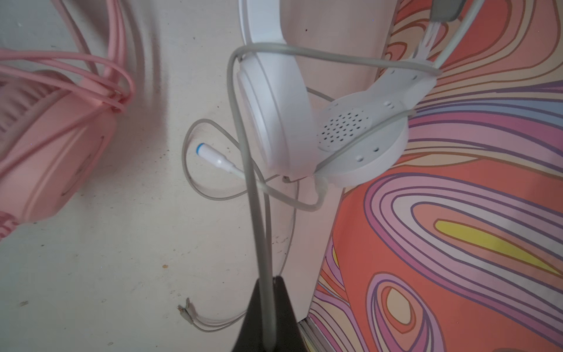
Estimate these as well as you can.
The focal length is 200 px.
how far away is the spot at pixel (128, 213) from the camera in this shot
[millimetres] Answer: 239
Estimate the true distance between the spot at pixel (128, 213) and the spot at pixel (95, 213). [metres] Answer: 0.031
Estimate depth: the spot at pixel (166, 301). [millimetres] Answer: 311
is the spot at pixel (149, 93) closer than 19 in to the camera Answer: yes
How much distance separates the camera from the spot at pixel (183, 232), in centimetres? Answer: 28.6
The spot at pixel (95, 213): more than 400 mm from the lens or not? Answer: no
